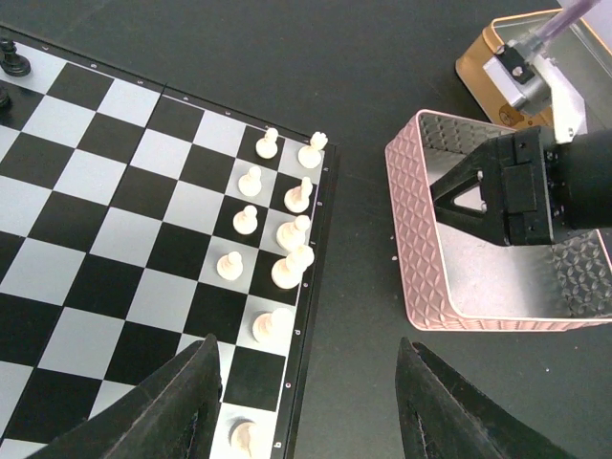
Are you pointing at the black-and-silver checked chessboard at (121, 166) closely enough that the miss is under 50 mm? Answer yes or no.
no
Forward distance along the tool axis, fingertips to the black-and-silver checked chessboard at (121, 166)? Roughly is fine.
160 mm
